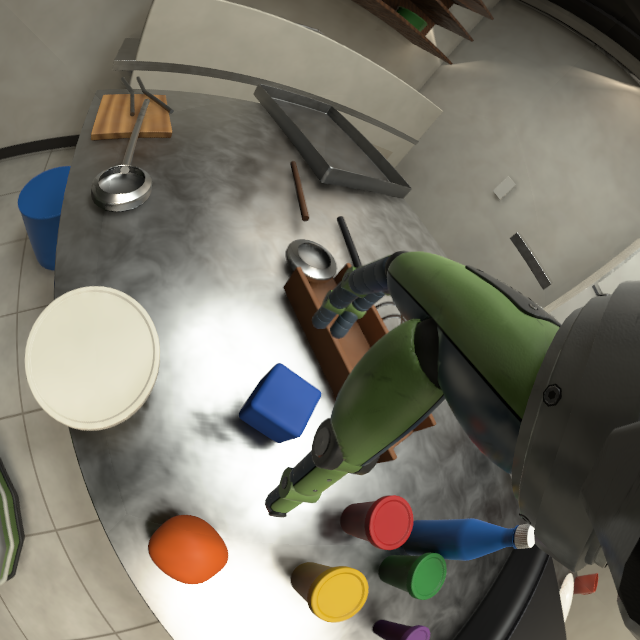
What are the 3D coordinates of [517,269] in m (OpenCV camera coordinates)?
(1.648, -0.421, 1.976)

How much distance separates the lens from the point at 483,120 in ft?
5.970

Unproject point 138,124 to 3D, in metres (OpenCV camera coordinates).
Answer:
(-0.365, -0.394, 0.400)

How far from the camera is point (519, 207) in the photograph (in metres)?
1.835

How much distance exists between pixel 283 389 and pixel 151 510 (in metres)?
0.187

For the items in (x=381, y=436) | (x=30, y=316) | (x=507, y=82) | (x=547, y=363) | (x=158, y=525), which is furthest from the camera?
(x=507, y=82)

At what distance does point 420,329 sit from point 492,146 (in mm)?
2744

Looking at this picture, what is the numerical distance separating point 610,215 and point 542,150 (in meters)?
0.750

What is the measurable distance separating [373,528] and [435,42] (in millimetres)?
3275

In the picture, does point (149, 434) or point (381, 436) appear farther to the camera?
point (149, 434)

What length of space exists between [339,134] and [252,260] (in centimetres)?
81.0

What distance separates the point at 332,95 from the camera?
4.265ft

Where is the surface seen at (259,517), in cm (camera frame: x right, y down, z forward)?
(-6.4, 20.8, 24.8)

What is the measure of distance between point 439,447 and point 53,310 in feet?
1.825

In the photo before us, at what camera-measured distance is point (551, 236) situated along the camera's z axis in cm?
168.0

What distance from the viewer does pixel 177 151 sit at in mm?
461

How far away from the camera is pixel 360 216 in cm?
64.9

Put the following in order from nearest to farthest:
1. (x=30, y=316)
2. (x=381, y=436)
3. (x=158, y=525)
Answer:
(x=381, y=436) < (x=158, y=525) < (x=30, y=316)

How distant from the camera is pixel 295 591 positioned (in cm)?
21.4

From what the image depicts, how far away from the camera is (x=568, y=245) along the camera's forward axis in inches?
62.29

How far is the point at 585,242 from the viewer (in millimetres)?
1461

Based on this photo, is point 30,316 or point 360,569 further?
point 30,316

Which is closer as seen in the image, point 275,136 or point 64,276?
point 64,276
